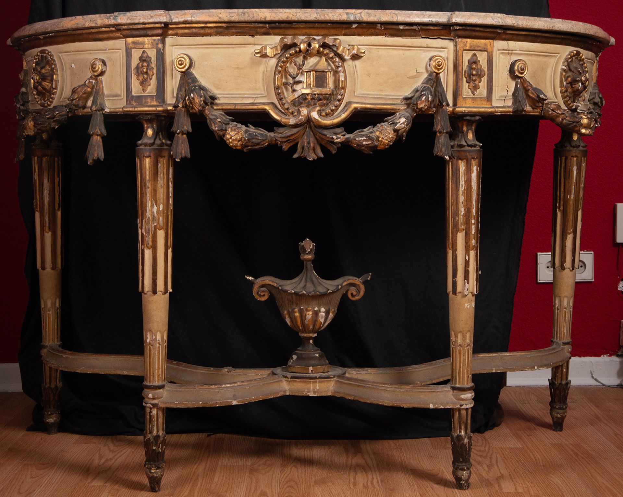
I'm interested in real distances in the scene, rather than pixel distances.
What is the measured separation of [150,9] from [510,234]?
1189 mm

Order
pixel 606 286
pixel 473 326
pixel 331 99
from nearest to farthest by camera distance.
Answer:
pixel 331 99 < pixel 473 326 < pixel 606 286

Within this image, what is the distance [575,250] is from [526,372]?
59cm

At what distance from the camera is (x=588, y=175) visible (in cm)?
248

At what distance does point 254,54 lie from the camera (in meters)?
1.56

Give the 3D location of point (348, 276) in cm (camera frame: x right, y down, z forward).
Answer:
(9, 7, 198)

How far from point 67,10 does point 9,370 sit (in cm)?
111

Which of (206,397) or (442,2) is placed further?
(442,2)

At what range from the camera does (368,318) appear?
227 cm

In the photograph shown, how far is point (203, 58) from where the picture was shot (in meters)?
1.57

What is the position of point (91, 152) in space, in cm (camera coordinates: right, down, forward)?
(-44, -19, 159)

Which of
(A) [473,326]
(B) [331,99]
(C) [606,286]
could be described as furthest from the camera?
(C) [606,286]

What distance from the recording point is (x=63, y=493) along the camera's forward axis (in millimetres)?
1707

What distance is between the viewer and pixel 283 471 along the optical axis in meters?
1.85

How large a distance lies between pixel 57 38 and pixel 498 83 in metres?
0.92

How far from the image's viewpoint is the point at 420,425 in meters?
2.13

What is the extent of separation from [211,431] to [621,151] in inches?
59.0

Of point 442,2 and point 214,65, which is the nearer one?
point 214,65

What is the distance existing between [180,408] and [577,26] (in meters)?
1.37

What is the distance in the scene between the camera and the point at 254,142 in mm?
1562

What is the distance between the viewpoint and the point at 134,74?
159 cm

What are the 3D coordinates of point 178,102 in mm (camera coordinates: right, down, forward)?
(-263, -288, 1568)

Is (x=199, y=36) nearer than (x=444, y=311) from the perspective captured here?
Yes
